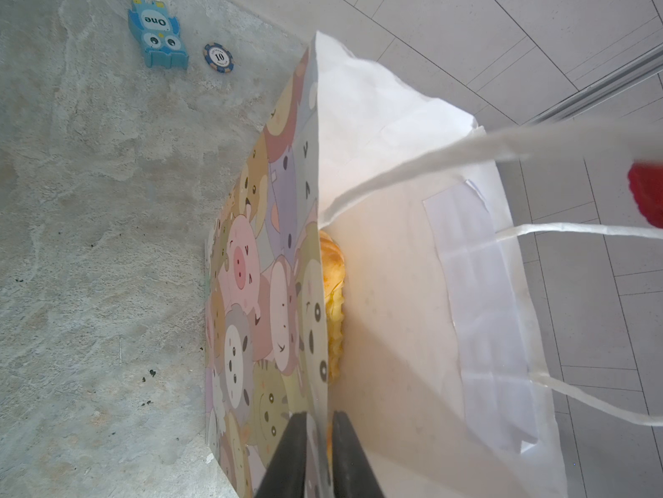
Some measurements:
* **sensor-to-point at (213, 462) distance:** 28 cm
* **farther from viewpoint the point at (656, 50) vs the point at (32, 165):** The point at (656, 50)
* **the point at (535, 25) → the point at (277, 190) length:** 67 cm
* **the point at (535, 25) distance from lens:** 54 cm
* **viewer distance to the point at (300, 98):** 12 cm
